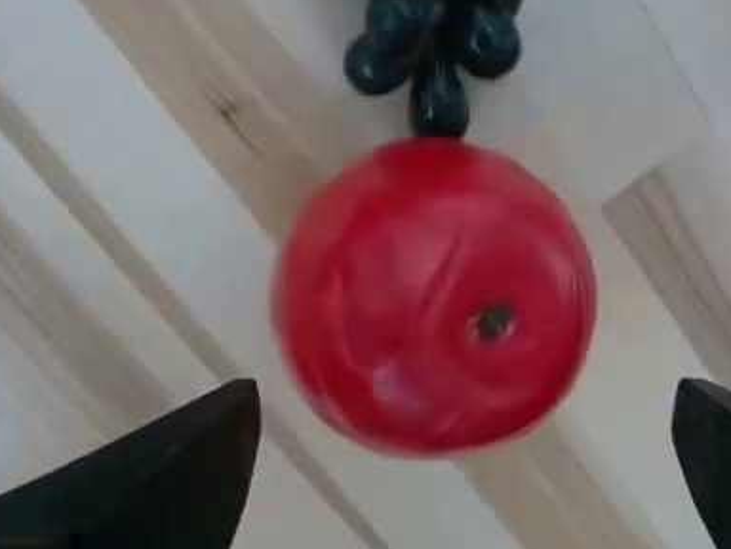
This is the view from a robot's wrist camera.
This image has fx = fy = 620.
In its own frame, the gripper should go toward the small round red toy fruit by 0.5 centimetres to the left and 1.3 centimetres up.
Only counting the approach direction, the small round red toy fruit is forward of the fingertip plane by 1.7 centimetres.
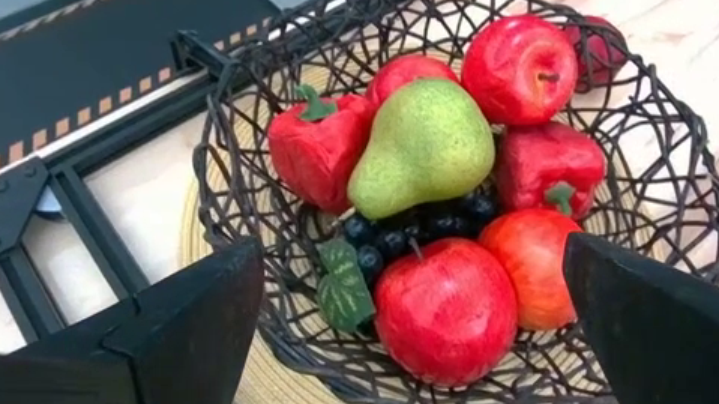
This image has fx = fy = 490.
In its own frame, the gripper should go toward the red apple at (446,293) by 3.0 centimetres to the right and 9.4 centimetres down.
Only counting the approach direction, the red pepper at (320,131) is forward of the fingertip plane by 19.9 centimetres.
